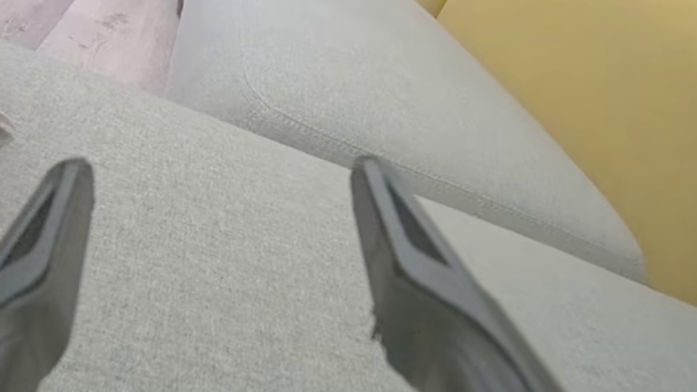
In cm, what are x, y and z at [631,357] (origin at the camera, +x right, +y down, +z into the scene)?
(17.5, 10.0, 46.4)

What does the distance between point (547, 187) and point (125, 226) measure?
0.617 m

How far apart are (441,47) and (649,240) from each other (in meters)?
0.472

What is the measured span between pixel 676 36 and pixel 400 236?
106.2 centimetres

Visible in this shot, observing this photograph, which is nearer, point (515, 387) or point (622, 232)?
point (515, 387)

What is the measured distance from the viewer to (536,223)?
772 millimetres

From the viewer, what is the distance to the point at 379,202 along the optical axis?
96 millimetres

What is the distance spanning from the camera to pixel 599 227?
2.755 feet

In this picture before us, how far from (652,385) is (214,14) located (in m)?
0.742

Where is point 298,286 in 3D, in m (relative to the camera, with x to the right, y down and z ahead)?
(-0.025, 0.044, 0.331)

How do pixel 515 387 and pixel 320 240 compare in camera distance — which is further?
pixel 320 240

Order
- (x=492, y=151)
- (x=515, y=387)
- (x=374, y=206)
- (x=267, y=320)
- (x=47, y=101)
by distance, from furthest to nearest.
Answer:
(x=492, y=151)
(x=47, y=101)
(x=267, y=320)
(x=374, y=206)
(x=515, y=387)

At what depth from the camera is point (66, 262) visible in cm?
8.4

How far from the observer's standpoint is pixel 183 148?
39.1 cm

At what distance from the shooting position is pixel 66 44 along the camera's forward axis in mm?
1312

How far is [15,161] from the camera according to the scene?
0.294m

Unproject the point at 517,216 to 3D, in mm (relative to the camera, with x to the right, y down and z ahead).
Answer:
(178, 20, 760)

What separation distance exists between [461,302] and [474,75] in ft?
3.615

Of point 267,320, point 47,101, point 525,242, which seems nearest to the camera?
point 267,320

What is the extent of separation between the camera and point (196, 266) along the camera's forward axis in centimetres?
30.2

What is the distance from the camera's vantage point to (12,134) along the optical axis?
1.013ft

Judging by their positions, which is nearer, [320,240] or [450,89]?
[320,240]

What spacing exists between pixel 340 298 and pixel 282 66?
17.37 inches
